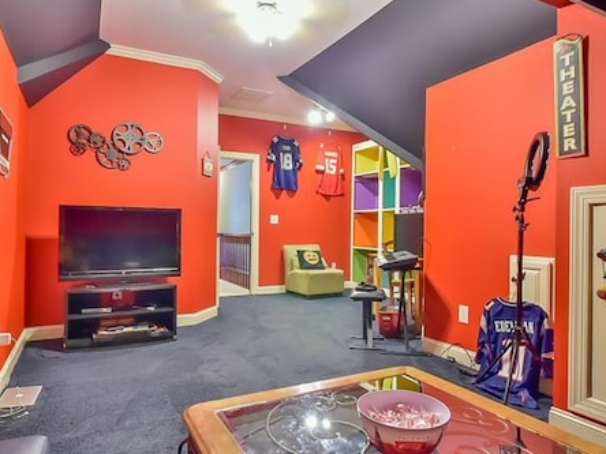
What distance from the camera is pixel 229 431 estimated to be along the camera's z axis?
3.58 ft

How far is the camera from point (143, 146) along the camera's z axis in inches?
153

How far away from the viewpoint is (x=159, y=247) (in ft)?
11.9

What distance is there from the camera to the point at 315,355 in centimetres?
318

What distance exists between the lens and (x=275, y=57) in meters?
4.04

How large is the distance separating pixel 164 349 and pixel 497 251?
2.64 m

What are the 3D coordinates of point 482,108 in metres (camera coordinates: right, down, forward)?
(1.28, -0.85, 2.95)

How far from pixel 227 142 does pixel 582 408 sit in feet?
16.2

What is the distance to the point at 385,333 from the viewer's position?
3753 millimetres

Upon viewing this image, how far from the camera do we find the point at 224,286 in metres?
6.86

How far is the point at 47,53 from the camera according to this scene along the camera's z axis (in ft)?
10.0

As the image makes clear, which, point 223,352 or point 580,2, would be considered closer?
point 580,2

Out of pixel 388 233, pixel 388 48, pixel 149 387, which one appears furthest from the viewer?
pixel 388 233

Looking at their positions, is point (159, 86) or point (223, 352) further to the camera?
point (159, 86)

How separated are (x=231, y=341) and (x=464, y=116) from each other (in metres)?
2.64

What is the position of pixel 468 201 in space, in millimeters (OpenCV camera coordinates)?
(1231, -192, 3062)

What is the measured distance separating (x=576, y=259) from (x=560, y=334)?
39 cm

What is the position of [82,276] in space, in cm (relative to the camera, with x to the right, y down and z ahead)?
(-180, 40, 330)

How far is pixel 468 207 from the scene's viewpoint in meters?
3.06

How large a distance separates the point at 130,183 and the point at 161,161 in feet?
1.19

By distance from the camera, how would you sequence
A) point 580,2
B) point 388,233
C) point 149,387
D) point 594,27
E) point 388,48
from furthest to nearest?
1. point 388,233
2. point 388,48
3. point 149,387
4. point 594,27
5. point 580,2

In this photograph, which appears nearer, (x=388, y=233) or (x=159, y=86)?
(x=159, y=86)

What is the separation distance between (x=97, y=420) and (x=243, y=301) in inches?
131
